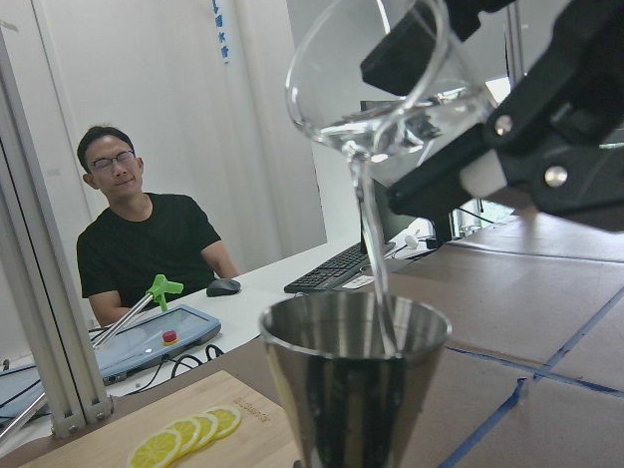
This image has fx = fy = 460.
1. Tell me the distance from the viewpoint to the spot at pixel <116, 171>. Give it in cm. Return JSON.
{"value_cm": 153.6}
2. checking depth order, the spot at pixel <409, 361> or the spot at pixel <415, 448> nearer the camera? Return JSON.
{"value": "spot at pixel <409, 361>"}
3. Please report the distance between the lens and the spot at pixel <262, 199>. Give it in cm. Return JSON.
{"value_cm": 276.8}
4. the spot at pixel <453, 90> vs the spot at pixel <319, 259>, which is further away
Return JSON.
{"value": "spot at pixel <319, 259>"}
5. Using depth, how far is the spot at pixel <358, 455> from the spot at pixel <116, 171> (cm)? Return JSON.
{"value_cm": 153.9}
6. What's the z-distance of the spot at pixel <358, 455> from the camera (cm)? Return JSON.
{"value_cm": 18.0}
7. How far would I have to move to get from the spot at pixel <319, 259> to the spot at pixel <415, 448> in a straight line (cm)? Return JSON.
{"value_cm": 110.9}
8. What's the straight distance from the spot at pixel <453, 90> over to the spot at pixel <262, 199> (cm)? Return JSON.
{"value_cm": 267.5}
